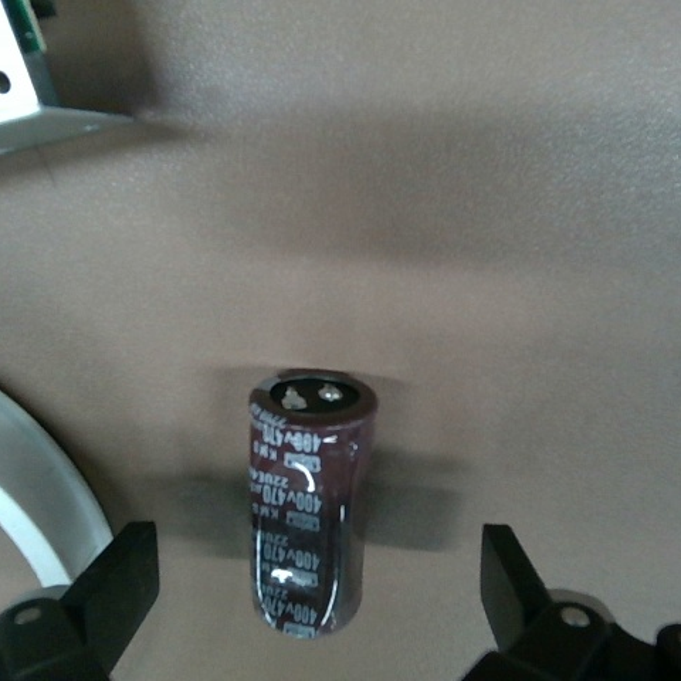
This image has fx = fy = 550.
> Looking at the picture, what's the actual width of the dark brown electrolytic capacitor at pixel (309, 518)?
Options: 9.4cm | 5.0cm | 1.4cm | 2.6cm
2.6cm
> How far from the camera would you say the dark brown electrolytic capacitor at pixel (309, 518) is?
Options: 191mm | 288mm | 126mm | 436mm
126mm
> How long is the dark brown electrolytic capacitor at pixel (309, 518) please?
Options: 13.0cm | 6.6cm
6.6cm
